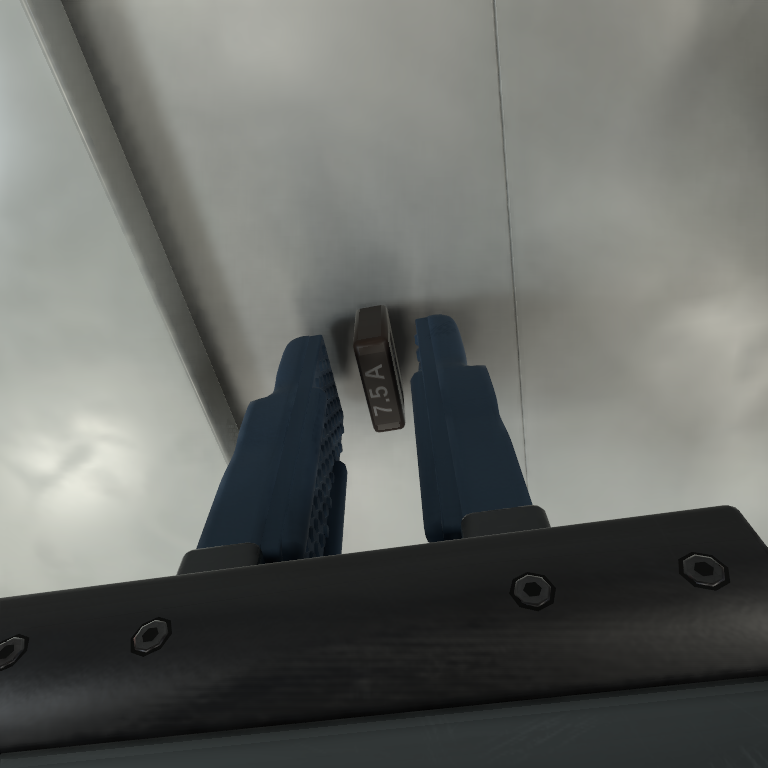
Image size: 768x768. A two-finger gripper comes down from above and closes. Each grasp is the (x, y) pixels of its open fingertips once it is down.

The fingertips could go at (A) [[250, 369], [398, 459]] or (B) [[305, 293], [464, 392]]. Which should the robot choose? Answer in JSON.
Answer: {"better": "B", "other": "misses"}

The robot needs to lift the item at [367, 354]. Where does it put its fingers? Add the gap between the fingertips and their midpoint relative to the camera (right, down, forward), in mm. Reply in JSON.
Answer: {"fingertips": [[325, 366], [436, 347]], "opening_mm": 32, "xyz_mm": [-1, -8, 156]}

